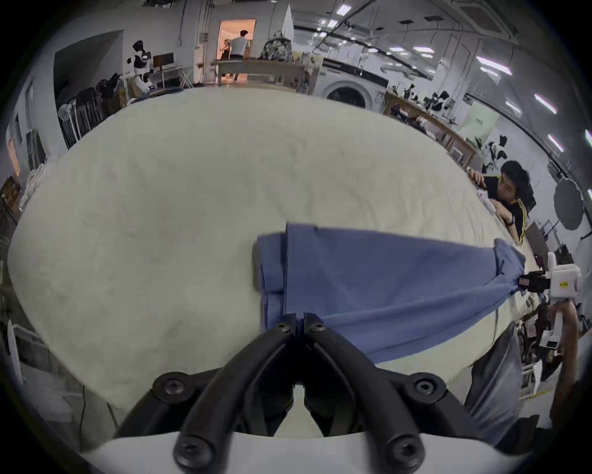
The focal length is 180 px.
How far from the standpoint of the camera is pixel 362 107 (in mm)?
1196

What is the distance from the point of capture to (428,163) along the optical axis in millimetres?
479

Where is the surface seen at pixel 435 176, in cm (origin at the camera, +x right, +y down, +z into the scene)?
(43.8, -19.1, 41.7)

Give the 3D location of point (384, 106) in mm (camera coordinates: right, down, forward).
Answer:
(800, -1190, 1169)

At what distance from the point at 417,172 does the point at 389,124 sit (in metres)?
0.510

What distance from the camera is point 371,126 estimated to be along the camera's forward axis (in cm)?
55.3

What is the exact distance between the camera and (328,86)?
1.053 meters

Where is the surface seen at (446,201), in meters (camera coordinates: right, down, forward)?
(0.383, -0.091, 0.337)

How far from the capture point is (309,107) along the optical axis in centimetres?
53.2

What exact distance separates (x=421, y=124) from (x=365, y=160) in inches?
180.51

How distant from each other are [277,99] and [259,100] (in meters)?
0.088

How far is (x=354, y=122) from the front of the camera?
52.1 centimetres

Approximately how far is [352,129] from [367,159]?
0.654ft

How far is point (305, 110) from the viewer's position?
1.609 ft

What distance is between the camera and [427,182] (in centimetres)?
36.8

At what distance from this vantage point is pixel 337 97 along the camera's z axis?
1.150 m
